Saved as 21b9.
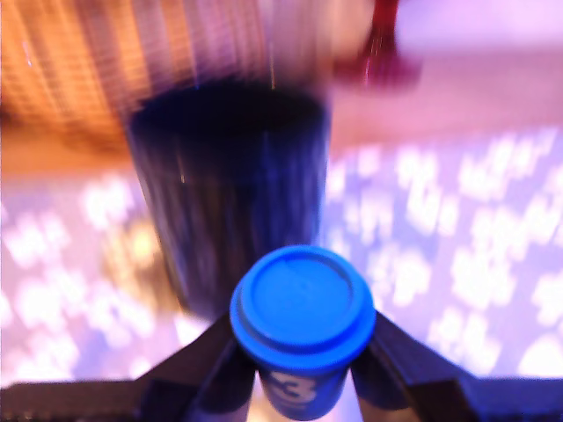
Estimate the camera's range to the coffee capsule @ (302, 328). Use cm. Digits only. 8.6
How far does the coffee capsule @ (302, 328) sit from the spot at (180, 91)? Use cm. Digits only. 13.4
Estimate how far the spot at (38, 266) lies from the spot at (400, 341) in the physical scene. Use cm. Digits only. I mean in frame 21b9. 20.8
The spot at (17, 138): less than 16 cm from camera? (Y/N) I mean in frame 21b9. N
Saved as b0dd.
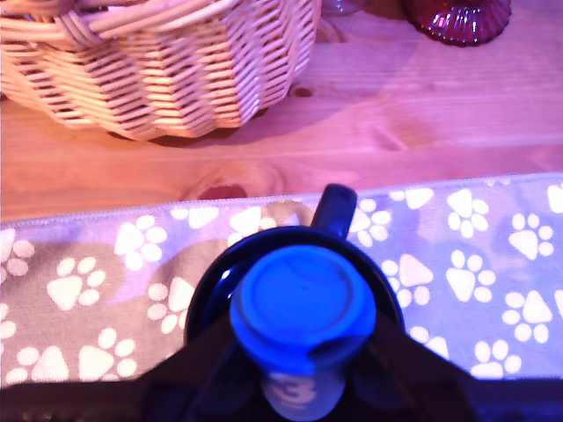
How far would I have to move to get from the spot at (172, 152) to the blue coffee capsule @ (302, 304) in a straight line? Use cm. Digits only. 20.7
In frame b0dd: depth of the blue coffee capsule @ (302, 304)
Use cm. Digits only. 9.1
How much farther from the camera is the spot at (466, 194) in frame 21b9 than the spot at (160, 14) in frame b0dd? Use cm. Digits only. 10.8
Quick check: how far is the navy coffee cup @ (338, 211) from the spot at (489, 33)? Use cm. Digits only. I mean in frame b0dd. 24.1
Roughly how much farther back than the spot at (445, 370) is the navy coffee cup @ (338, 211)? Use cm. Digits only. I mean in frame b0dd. 9.6
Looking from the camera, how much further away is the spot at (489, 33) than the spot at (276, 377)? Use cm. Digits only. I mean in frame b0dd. 22.2
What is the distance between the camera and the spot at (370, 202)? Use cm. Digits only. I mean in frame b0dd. 26.4
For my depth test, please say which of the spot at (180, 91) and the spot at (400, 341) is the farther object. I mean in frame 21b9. spot at (180, 91)
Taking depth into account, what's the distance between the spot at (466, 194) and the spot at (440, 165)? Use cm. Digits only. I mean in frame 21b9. 3.5
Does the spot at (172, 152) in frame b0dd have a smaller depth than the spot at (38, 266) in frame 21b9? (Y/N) N
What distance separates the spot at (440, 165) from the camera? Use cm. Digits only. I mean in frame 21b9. 29.1
